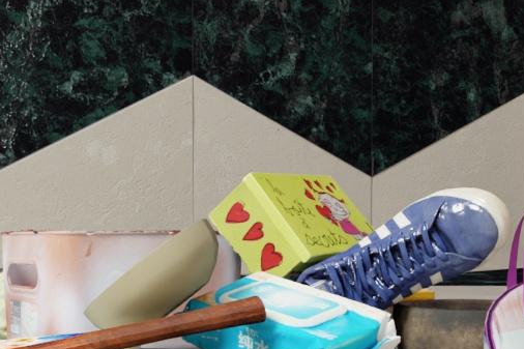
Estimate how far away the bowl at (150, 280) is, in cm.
92.6
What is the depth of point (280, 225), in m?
1.071
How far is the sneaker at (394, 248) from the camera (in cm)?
96.4
